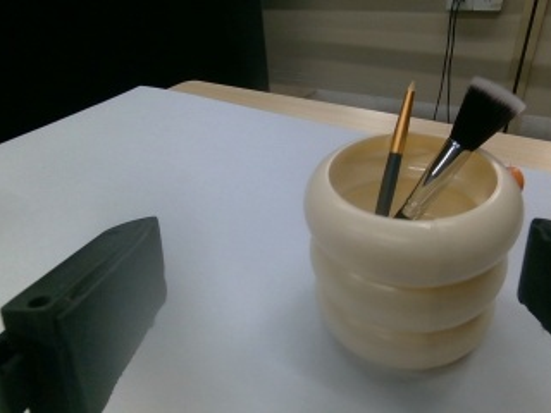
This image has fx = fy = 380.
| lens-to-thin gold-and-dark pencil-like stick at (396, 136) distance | 203 millimetres. |
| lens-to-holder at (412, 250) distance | 145 millimetres. |
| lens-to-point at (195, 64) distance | 1193 millimetres. |
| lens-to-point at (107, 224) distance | 348 millimetres. |
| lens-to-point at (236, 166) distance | 398 millimetres. |
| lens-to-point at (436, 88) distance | 1380 millimetres. |
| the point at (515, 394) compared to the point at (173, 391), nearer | The point at (515, 394). |
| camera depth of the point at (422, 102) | 1442 millimetres. |
